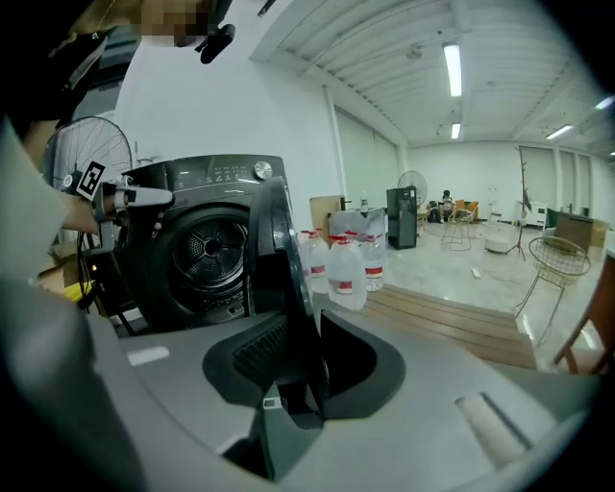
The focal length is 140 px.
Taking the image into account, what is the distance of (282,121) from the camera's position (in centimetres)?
122.8

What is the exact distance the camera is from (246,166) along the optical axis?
0.408 m

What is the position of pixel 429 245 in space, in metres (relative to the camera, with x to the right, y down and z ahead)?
(2.143, 0.079, 2.138)

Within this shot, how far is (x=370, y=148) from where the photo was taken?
2.708 meters

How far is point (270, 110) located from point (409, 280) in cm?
228.4

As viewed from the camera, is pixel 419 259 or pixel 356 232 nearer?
pixel 356 232

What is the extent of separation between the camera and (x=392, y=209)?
225.4 centimetres

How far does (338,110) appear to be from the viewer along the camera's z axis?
1988 mm

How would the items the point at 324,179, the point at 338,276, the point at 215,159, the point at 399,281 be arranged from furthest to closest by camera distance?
the point at 324,179
the point at 399,281
the point at 338,276
the point at 215,159

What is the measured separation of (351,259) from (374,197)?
101.89 inches

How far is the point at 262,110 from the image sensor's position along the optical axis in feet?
3.547

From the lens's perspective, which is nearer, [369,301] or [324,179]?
[369,301]

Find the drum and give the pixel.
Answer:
(207, 245)

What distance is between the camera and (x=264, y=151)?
1173 millimetres

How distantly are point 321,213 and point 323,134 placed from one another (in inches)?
41.69

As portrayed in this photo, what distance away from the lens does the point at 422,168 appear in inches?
146.90

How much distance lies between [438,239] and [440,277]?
5.129 ft

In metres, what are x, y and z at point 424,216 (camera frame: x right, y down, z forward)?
(3.019, -0.635, 3.163)
